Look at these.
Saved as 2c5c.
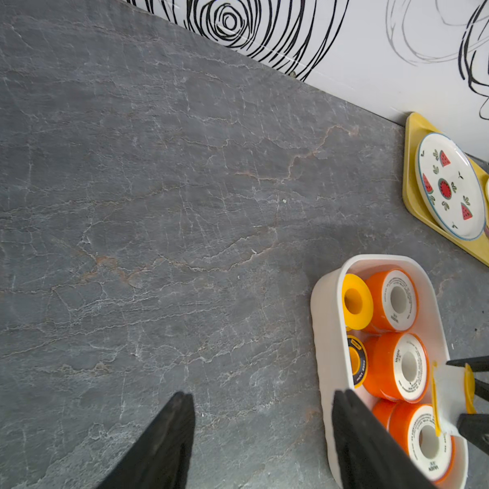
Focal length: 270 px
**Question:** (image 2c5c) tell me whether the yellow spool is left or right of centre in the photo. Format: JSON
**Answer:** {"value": "right"}

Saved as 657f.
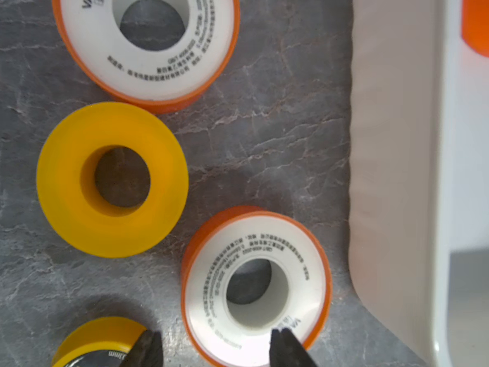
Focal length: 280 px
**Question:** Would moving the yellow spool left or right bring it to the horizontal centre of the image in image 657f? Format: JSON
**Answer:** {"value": "right"}

